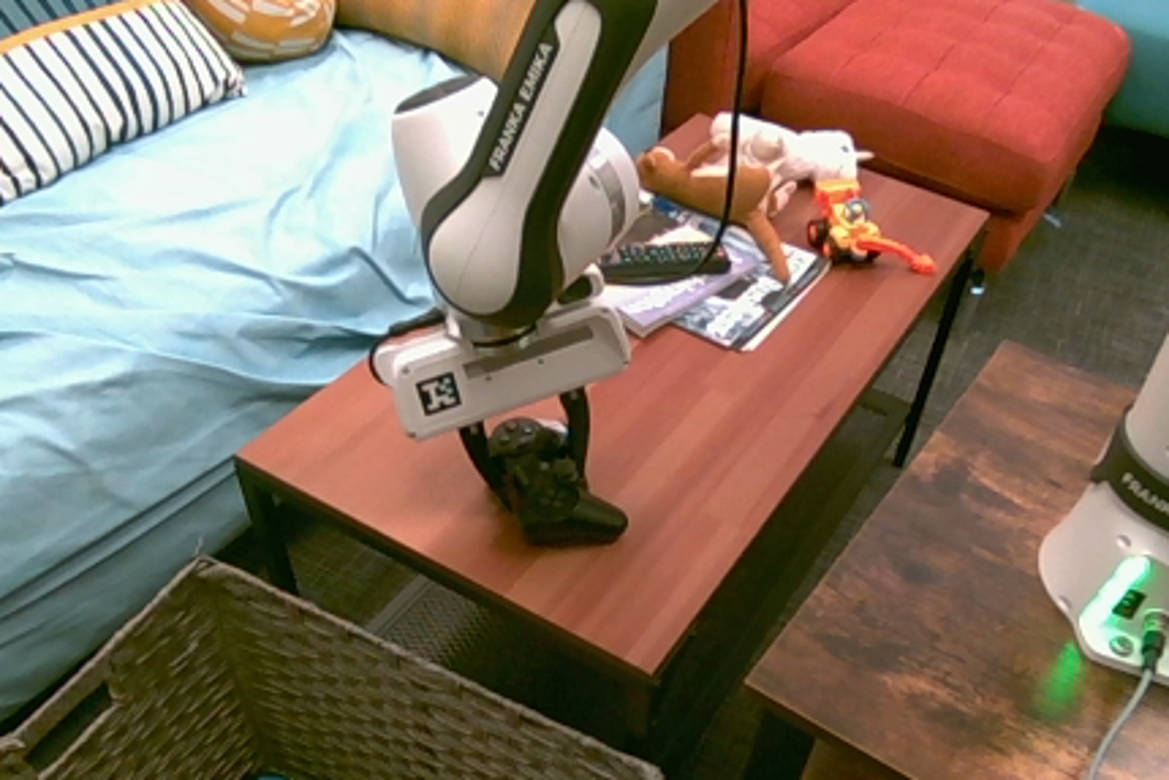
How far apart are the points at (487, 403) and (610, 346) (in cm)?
11.2
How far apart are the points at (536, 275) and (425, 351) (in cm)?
19.7
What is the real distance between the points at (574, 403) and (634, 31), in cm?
37.5
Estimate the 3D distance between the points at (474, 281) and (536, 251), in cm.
4.7
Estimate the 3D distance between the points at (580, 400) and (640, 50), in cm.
36.1
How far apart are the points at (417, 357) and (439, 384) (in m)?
0.030
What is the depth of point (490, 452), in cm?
90.7
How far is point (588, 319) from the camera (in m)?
0.866
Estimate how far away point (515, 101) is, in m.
0.615
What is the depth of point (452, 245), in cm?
67.1
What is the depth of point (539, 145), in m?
0.623
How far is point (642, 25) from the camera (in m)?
0.577
